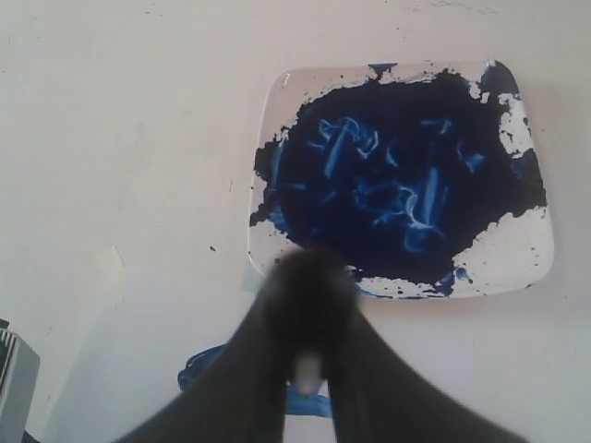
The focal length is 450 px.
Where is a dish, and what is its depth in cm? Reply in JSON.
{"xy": [531, 263], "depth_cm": 34.0}
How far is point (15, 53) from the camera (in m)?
0.582
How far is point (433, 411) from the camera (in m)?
0.065
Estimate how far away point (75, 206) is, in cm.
44.6
